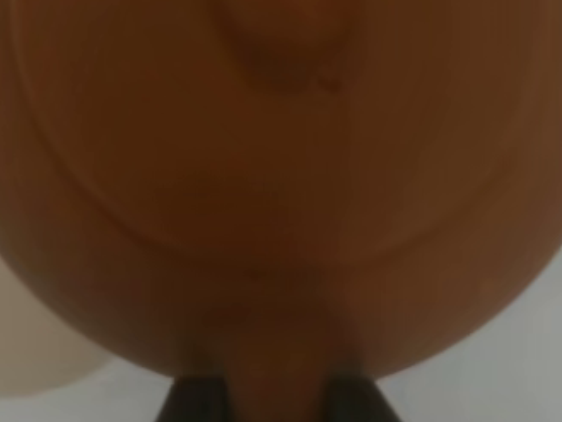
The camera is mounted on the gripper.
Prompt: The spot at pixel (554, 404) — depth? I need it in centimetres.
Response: Looks like 26.6 centimetres.

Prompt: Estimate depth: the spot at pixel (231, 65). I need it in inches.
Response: The spot at pixel (231, 65) sits about 5.2 inches away.

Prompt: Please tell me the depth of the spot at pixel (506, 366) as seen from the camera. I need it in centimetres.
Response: Roughly 26.1 centimetres.

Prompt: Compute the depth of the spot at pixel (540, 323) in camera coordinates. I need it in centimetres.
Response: I'd say 25.2 centimetres.

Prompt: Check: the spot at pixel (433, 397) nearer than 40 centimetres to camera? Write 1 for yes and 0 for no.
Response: 1

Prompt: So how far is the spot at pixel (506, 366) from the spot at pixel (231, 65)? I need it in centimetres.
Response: They're about 15.4 centimetres apart.

